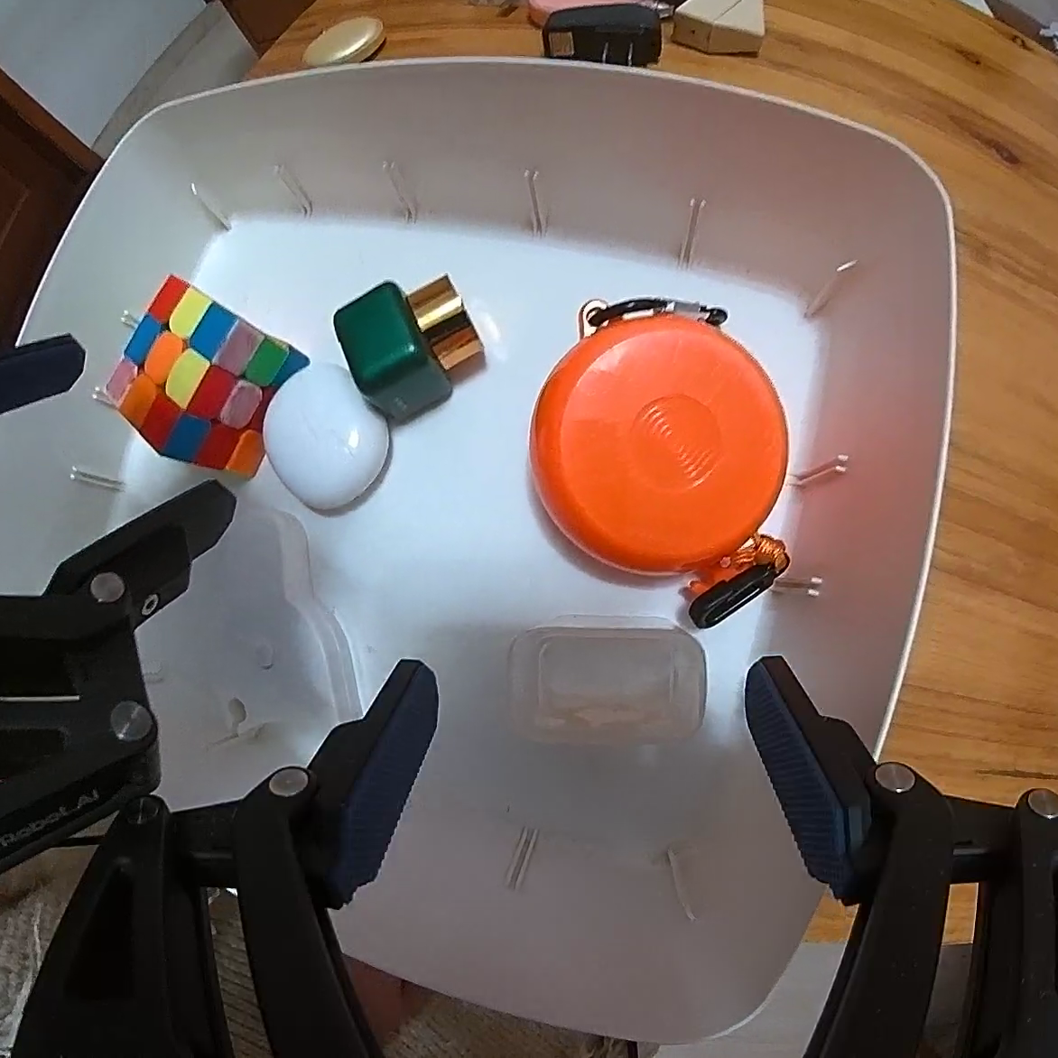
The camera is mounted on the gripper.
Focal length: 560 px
Input: To end up at the multicoloured puzzle cube at column 196, row 379, should the white bin at column 542, row 183 be nudged left or right?
Output: Left.
Input: Does the orange case at column 657, row 432 span less than 13 cm in width?
Output: Yes.
Input: Which direction on screen, down or up, brings the white bin at column 542, row 183 to the orange case at column 657, row 432?
Output: Down.
Input: which direction does the multicoloured puzzle cube at column 196, row 379 need to be dragged to reach the orange case at column 657, row 432, right or left?
Output: Right.
Input: Relative to the photo, should the white bin at column 542, row 183 be pushed down or up so it arrives at the multicoloured puzzle cube at column 196, row 379?
Output: Down.
